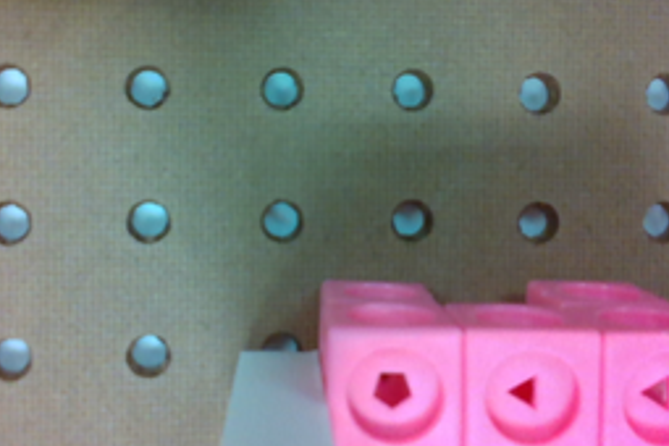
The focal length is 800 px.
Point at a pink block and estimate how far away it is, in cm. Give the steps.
Position in the image: (531, 363)
Endpoints: (465, 384), (599, 384)
Apparent size = 599 − 465 = 134 px
True size ≈ 2.0 cm
Depth = focal length × true size ÷ apparent size = 800 × 2.0 ÷ 134 = 11.9 cm
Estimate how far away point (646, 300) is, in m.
0.146
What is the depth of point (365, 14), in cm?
15.5
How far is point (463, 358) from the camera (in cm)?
12.3
